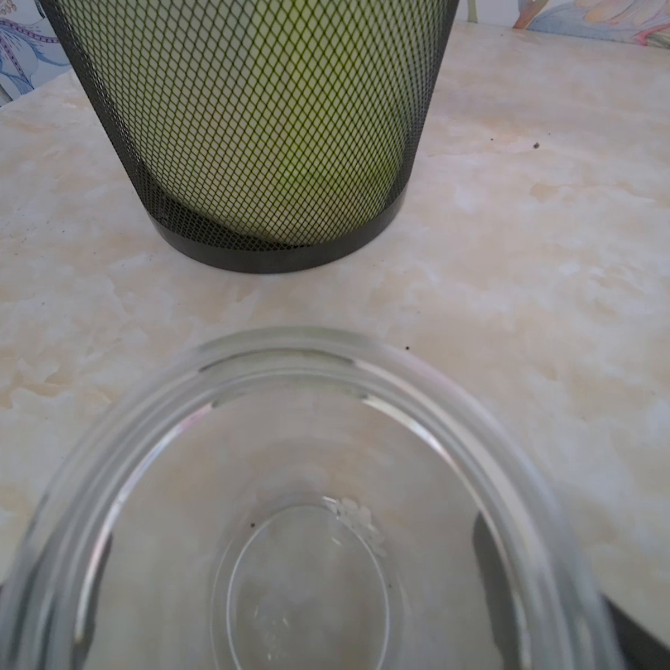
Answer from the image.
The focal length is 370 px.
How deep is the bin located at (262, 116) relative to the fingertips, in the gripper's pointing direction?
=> 0.111 m
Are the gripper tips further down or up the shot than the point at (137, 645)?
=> Up
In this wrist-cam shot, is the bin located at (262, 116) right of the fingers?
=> No
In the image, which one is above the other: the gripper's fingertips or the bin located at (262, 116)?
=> The bin located at (262, 116)
